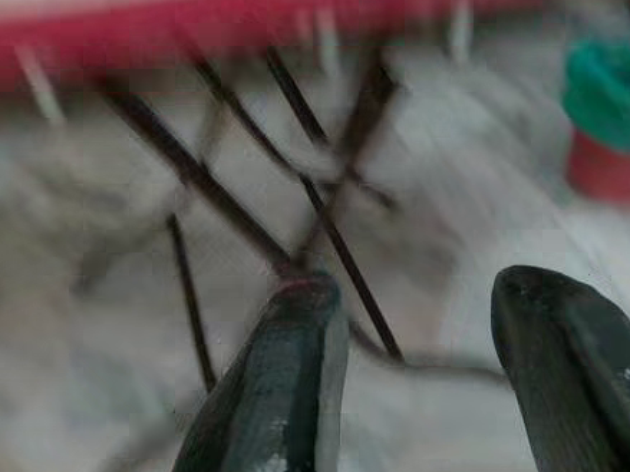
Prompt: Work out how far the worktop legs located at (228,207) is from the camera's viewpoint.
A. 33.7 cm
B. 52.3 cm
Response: B

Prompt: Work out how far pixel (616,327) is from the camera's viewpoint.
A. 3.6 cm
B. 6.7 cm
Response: B

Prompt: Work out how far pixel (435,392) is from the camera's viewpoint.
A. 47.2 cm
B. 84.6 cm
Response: B

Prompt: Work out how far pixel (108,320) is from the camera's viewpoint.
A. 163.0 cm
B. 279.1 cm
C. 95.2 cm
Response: C

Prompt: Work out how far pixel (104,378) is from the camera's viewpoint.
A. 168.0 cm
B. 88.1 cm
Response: B

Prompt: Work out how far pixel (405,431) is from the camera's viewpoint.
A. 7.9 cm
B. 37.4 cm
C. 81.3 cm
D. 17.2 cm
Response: C

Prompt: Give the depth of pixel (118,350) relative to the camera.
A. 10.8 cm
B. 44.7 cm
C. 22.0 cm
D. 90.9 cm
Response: D

